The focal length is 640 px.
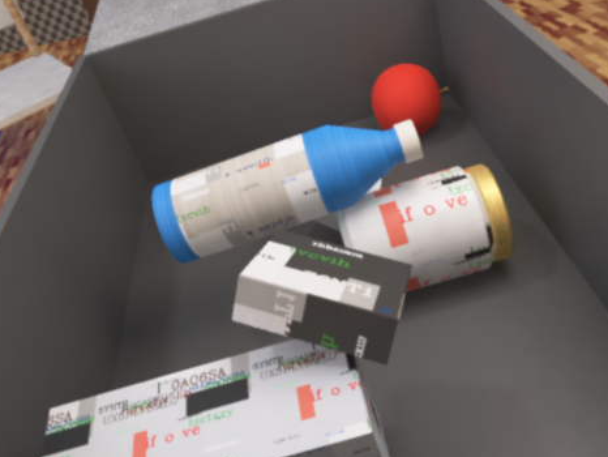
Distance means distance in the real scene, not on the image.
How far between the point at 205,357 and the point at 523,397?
0.25 metres

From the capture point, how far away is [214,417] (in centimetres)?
33.3

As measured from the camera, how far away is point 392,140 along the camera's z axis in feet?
1.51

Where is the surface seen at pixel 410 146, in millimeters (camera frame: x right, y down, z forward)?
(77, -59, 458)

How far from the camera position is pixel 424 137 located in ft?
2.28

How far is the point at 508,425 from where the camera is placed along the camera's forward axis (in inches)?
15.87

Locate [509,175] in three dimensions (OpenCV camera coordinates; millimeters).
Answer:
(196, -51, 601)

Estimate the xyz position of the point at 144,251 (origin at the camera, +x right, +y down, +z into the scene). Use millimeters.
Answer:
(-166, 23, 670)

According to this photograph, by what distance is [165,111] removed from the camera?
733mm

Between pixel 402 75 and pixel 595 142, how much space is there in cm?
30.1

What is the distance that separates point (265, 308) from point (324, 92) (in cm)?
45.9

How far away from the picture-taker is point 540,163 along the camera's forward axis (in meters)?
0.50

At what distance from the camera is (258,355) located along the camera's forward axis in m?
0.35

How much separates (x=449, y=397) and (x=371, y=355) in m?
0.14

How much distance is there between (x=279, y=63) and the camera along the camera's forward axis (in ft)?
2.34

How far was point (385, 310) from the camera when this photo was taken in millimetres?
317
